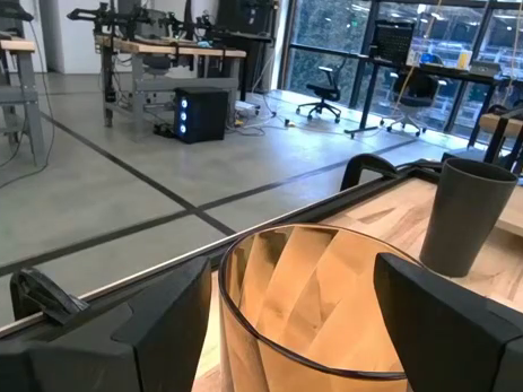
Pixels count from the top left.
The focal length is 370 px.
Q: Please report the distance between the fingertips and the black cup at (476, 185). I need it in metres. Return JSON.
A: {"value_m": 0.360}
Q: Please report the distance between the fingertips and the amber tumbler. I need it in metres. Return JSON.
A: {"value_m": 0.060}
